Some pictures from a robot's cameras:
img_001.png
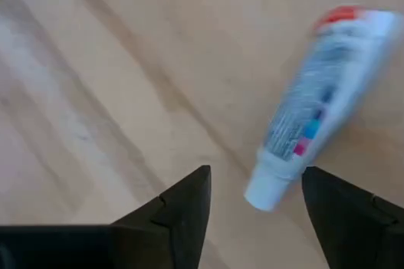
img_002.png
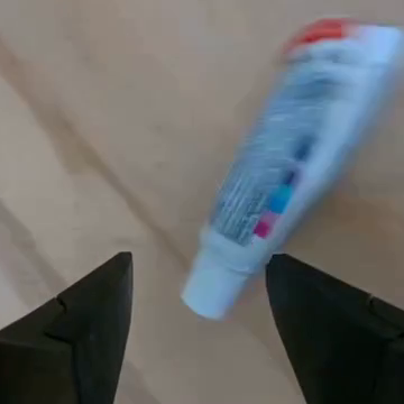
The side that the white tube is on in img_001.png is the right.
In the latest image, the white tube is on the right.
